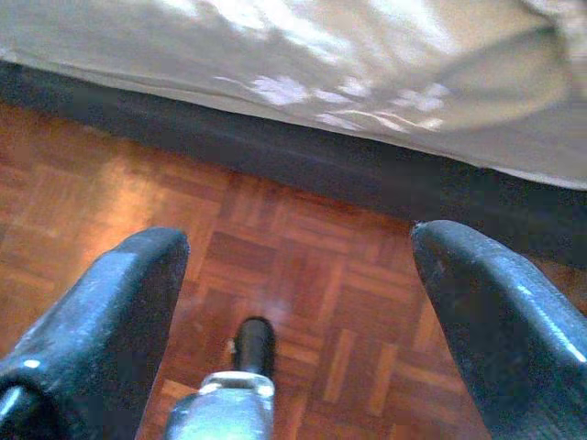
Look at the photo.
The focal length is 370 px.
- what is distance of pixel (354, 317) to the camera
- about 67.7 cm
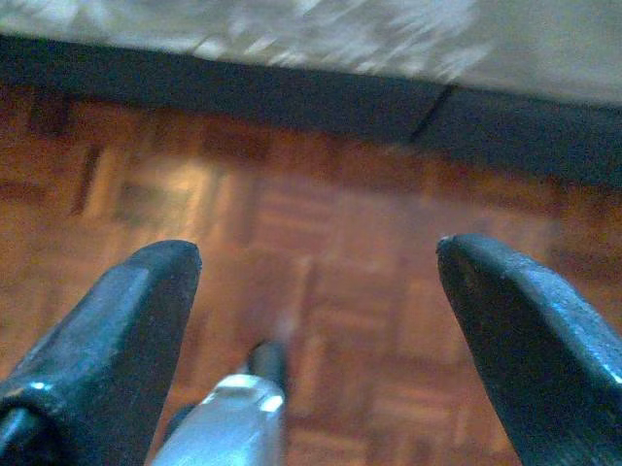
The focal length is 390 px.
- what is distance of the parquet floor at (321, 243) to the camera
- about 67.8 cm
